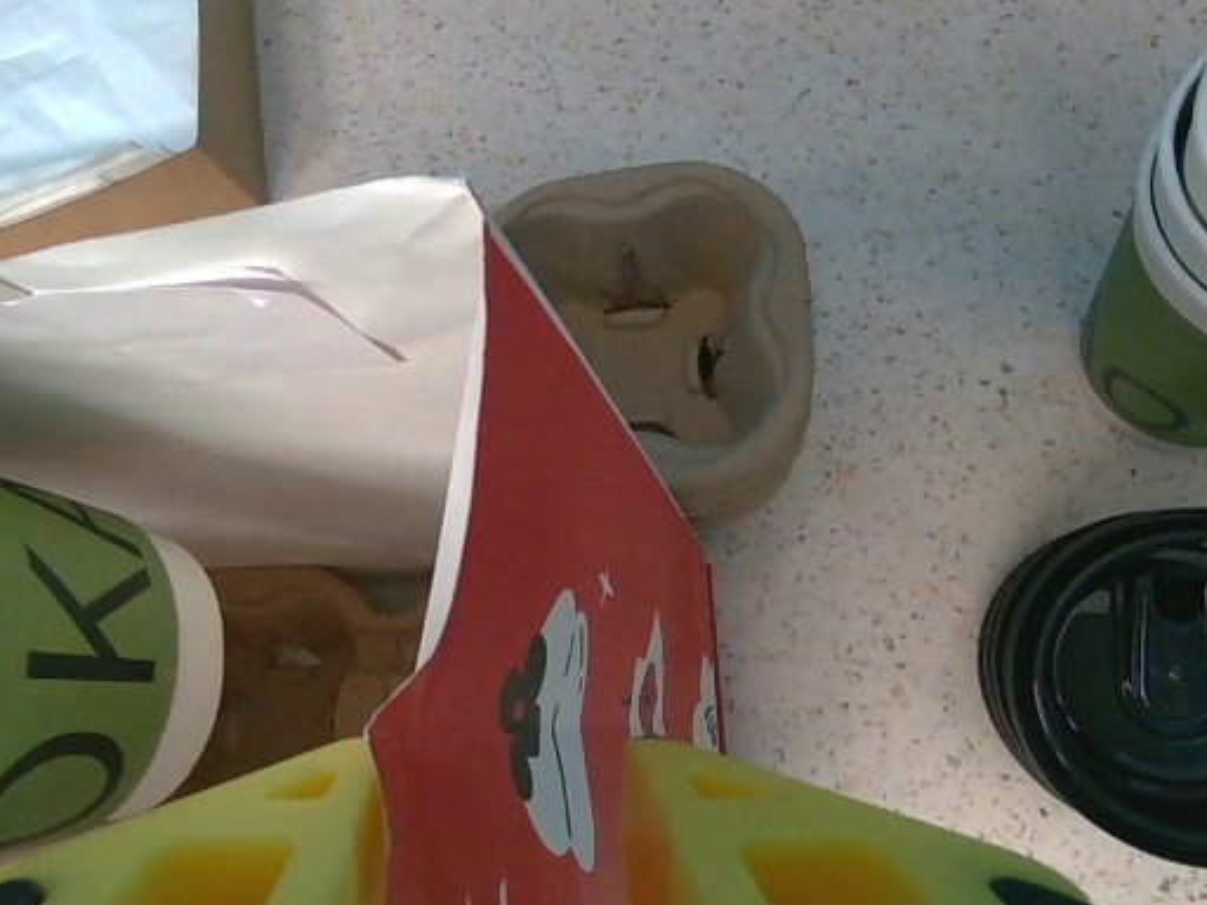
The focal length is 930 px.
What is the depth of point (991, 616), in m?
0.273
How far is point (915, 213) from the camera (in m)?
0.348
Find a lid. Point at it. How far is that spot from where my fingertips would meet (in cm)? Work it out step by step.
Where the fingertips would meet: pixel (507, 783), depth ≈ 9.3 cm
Lid: pixel (1111, 649), depth ≈ 25.0 cm
Forward = object depth − fingertip depth = 25.0 − 9.3 = 15.7 cm
Right of the fingertips ≈ 16.8 cm
Down from the fingertips ≈ 2.3 cm
Total distance = √(forward² + right² + down²) = √(15.7² + 16.8² + 2.3²) = 23.1 cm
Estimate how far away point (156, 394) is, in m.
0.159
